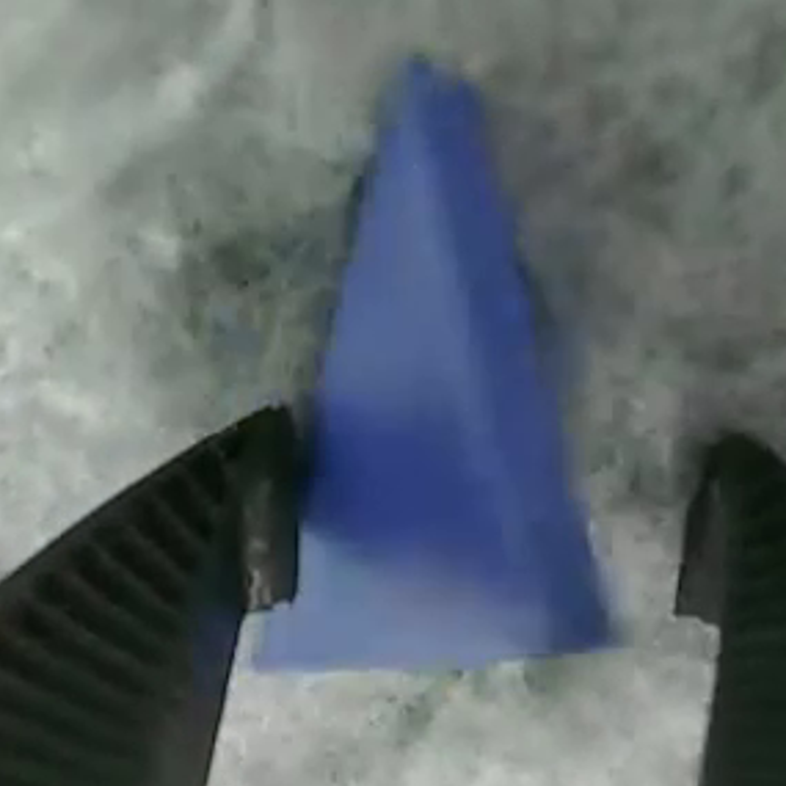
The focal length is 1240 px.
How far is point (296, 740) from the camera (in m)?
0.135
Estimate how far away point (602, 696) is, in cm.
12.8
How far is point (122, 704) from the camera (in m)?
0.089
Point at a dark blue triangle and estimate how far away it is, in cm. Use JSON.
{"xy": [439, 393], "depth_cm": 11.0}
